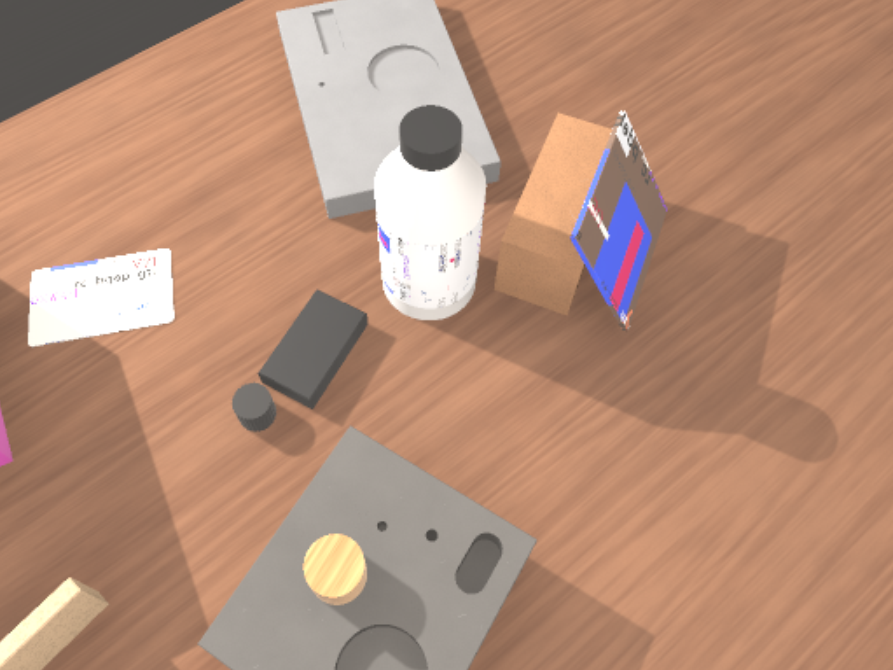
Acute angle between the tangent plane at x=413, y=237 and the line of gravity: 1°
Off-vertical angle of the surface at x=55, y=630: 0°
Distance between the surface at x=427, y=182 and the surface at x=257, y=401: 15.4 cm
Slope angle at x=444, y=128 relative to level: 0°
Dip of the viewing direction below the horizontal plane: 63°
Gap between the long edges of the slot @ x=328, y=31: 1.5 cm
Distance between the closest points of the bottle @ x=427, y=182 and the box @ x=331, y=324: 1.9 cm
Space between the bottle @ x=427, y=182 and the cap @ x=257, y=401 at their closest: 9.2 cm
